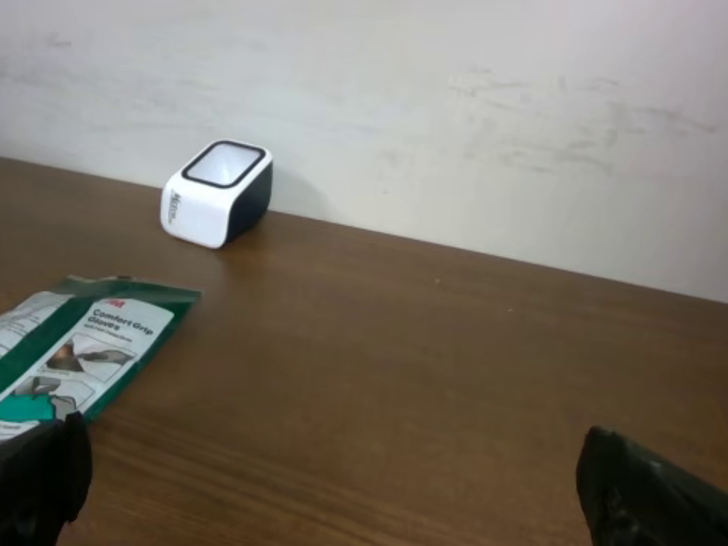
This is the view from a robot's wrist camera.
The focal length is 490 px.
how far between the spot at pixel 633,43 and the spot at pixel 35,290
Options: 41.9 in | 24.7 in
24.7 in

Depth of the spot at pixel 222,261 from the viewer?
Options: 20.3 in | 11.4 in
20.3 in

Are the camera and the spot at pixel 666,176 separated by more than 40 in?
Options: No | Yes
No

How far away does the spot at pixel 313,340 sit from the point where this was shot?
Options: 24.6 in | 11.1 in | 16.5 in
16.5 in

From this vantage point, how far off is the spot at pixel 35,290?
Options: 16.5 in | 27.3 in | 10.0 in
16.5 in

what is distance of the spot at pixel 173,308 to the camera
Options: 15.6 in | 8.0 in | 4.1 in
15.6 in

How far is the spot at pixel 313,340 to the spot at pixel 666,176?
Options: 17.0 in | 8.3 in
17.0 in

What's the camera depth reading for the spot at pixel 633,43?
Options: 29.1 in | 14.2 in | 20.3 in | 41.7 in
20.3 in

